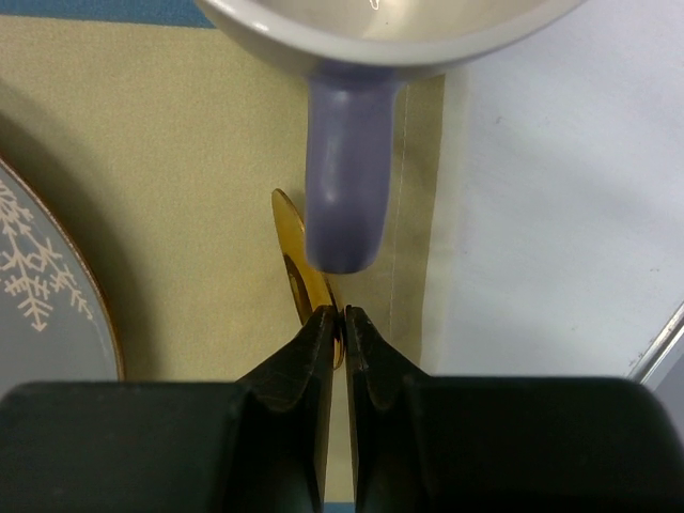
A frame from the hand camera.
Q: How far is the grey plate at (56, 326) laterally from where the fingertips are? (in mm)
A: 100 millimeters left
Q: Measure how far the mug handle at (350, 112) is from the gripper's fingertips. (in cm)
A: 9.4 centimeters
